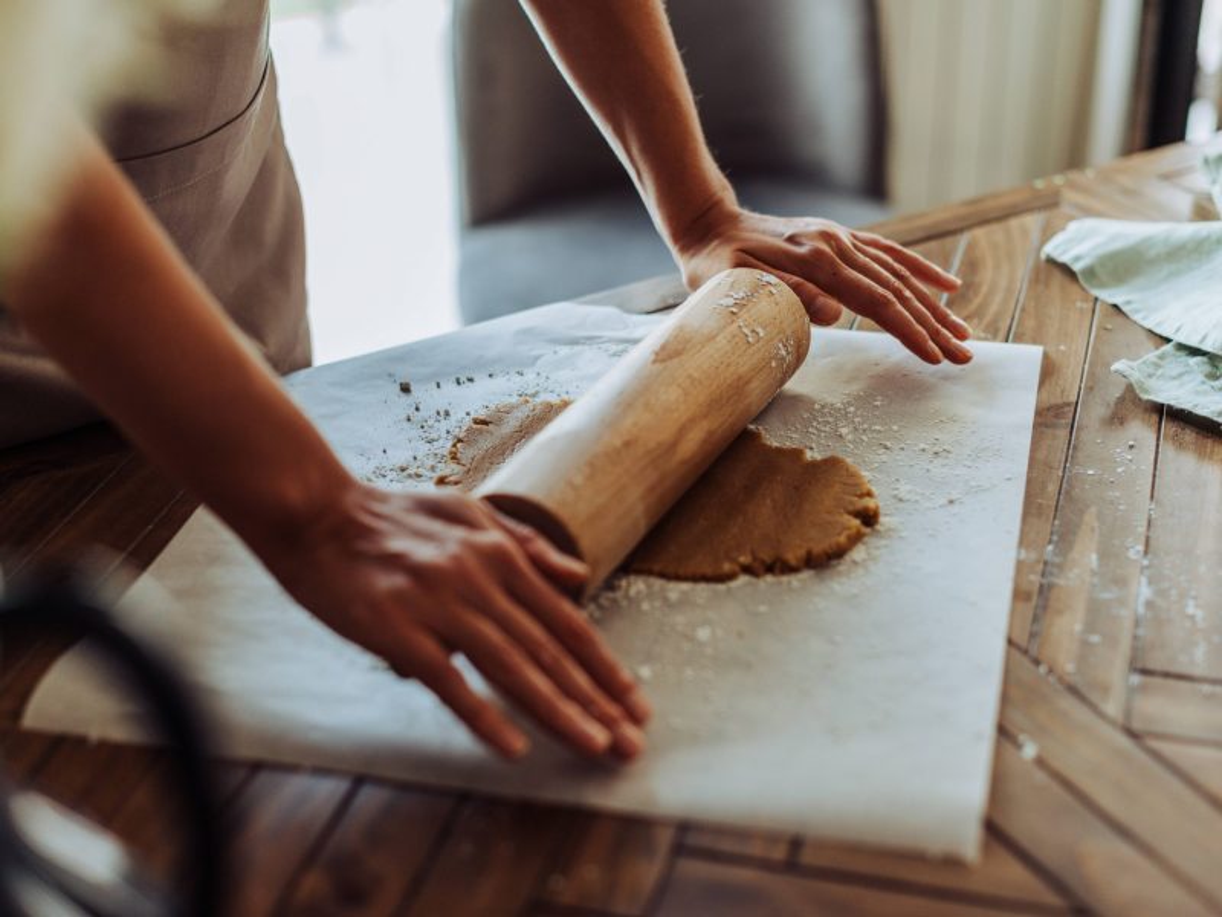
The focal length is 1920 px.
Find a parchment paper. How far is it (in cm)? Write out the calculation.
Position in the image: (704, 656)
Edge pixels: (40, 686), (1010, 595)
Apparent size = √((1010 - 40)² + (686 - 595)²) = 974 px
True size ≈ 48.6 cm
Distance = focal length × true size / apparent size = 1920 × 48.6 / 974 = 95.8 cm
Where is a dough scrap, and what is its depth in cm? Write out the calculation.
Position in the image: (718, 506)
Edge pixels: (449, 451), (868, 531)
Apparent size = √((868 - 449)² + (531 - 451)²) = 427 px
True size ≈ 23.1 cm
Distance = focal length × true size / apparent size = 1920 × 23.1 / 427 = 103.9 cm
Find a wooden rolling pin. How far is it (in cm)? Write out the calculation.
Position in the image: (654, 421)
Edge pixels: (541, 531), (792, 292)
Apparent size = √((792 - 541)² + (531 - 292)²) = 347 px
True size ≈ 18.6 cm
Distance = focal length × true size / apparent size = 1920 × 18.6 / 347 = 102.9 cm
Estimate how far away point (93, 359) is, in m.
0.878
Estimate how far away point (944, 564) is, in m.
0.996
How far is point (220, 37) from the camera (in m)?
1.170
